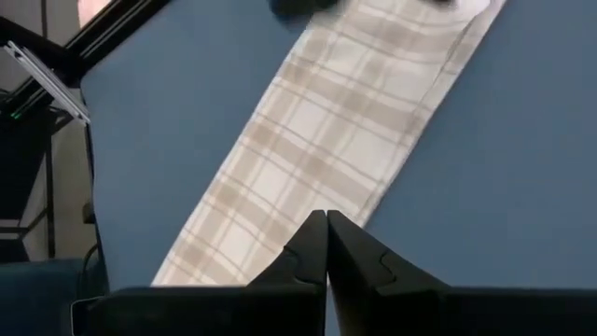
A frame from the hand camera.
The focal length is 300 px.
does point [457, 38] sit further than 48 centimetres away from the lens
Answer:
Nope.
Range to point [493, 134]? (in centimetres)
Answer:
26 centimetres.
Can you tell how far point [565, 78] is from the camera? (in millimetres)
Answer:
243 millimetres.
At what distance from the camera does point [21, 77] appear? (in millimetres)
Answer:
578 millimetres.
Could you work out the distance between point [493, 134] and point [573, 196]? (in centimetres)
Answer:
7 centimetres.
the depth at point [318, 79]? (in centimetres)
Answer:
34 centimetres.
